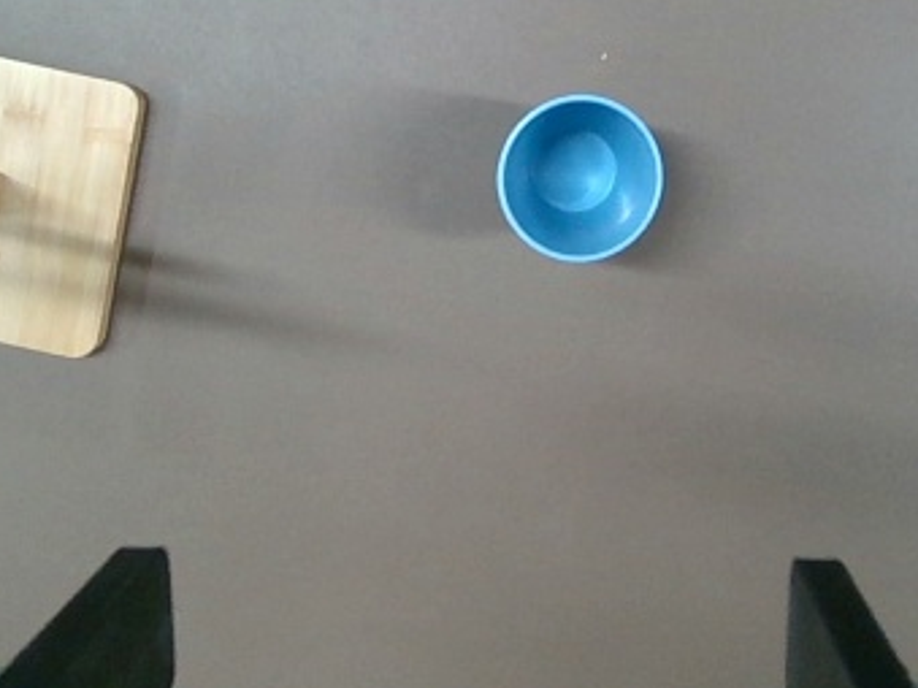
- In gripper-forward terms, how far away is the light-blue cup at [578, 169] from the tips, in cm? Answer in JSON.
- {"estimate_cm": 43.9}
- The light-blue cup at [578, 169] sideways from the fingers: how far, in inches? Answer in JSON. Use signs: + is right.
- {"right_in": 1.1}
